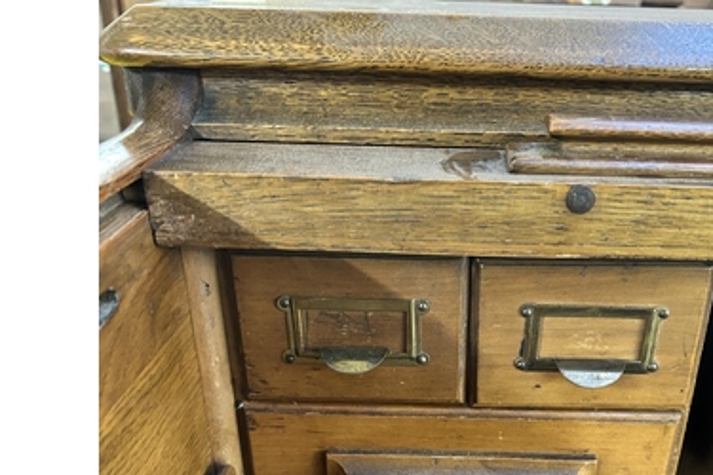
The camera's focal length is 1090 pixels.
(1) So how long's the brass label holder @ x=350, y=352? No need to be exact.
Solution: 68 mm
